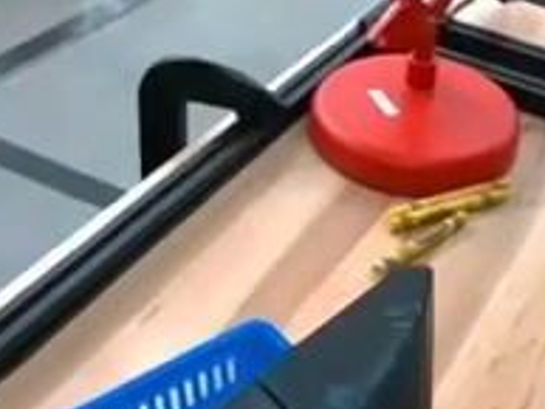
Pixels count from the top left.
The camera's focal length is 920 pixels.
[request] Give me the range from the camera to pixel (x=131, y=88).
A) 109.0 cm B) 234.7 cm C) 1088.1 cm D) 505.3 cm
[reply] B)
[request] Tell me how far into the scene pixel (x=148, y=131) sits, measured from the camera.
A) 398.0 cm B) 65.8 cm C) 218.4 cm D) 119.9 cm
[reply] B)
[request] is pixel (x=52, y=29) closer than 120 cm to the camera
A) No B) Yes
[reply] A)
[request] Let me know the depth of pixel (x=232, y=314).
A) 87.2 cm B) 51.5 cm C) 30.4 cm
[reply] B)
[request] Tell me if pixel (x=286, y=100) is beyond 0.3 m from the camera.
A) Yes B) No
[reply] A)
